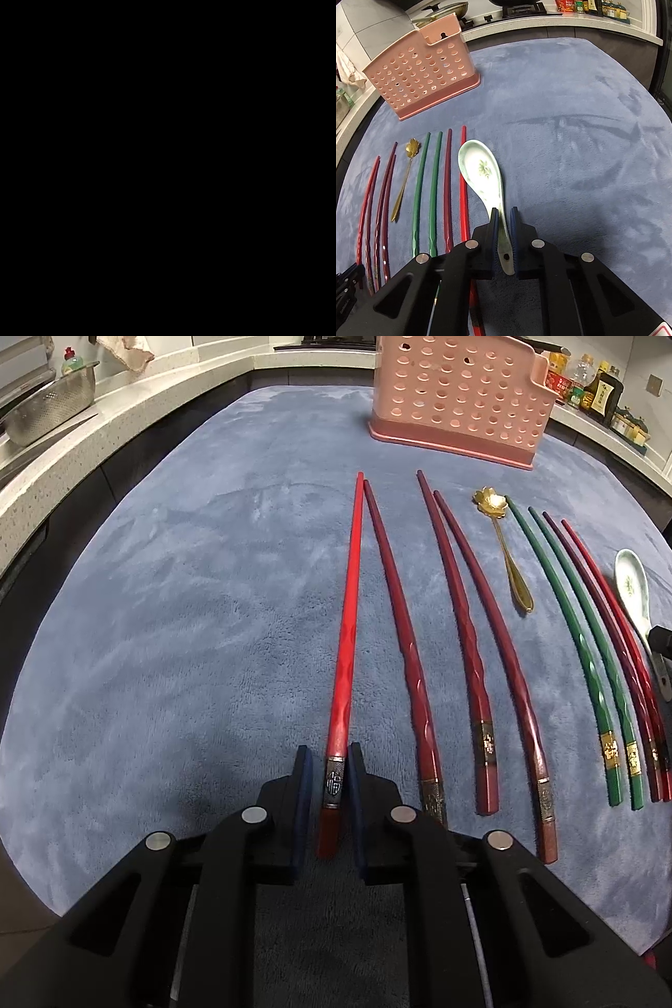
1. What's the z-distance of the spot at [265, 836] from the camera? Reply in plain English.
It's 0.069 m away.
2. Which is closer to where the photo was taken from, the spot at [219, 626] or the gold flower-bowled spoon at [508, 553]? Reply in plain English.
I'd say the spot at [219, 626].
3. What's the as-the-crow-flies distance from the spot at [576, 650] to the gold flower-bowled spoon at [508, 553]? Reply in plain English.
approx 0.077 m
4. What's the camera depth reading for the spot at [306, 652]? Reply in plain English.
About 0.142 m.
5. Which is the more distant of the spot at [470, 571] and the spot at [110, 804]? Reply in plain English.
The spot at [470, 571] is the more distant one.
